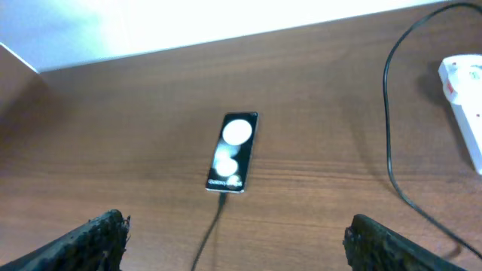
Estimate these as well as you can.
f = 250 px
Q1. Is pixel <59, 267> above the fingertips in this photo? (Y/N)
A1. N

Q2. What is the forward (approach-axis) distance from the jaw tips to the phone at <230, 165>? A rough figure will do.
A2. 0.30m

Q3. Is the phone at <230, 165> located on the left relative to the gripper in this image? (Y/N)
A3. Y

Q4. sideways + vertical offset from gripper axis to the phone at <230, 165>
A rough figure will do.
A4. left: 0.02m, down: 0.16m

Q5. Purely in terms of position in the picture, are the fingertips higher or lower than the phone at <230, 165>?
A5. lower

